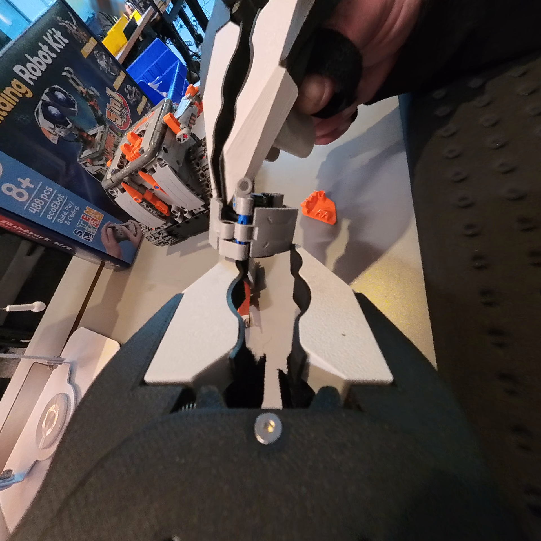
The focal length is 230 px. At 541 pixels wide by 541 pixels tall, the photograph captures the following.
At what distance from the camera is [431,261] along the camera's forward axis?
152 mm

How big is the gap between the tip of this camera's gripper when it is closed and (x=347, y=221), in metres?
0.097

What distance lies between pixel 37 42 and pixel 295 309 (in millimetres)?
464

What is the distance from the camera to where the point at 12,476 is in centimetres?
27.9

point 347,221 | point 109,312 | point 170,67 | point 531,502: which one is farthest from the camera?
point 170,67

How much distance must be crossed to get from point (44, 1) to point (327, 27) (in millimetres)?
8005

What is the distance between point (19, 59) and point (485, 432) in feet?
1.799

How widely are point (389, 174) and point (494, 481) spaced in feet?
0.693

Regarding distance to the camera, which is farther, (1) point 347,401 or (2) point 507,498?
(2) point 507,498

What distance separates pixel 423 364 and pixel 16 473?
479mm

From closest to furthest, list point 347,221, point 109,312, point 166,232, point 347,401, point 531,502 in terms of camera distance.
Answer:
point 347,401, point 531,502, point 347,221, point 166,232, point 109,312

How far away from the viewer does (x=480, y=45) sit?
16.3cm

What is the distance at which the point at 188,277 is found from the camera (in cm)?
29.3

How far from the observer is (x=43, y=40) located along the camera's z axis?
0.969ft

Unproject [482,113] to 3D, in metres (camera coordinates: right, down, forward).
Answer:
(0.156, -0.115, 0.167)

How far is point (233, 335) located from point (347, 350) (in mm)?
37

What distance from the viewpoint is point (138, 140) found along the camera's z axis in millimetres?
237

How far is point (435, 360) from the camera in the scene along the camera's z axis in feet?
0.465

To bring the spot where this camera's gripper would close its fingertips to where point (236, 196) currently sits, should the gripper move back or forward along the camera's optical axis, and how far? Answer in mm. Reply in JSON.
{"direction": "back", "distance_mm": 46}

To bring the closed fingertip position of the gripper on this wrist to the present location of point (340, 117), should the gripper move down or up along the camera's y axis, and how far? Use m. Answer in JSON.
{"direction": "up", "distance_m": 0.098}

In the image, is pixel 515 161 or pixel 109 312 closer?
pixel 515 161

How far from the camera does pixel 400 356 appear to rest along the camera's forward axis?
6.8cm

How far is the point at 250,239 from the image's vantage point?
0.358 ft

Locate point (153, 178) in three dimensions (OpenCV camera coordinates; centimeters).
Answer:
(-11.9, -9.4, 23.1)

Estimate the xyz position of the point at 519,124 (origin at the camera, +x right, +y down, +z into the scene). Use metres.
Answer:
(0.167, -0.098, 0.152)

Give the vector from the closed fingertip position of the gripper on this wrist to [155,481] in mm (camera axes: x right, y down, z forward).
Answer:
(-21, 54, -110)

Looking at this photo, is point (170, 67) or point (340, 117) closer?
point (340, 117)
